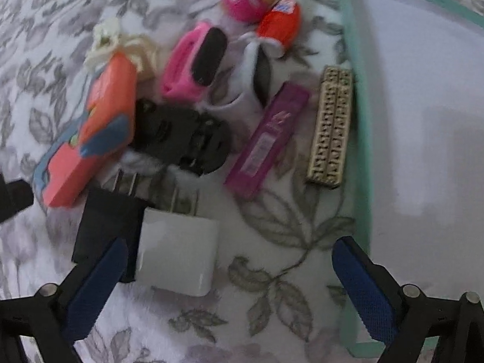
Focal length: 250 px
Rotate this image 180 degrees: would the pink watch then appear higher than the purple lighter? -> no
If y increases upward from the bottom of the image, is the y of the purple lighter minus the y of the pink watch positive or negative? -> negative
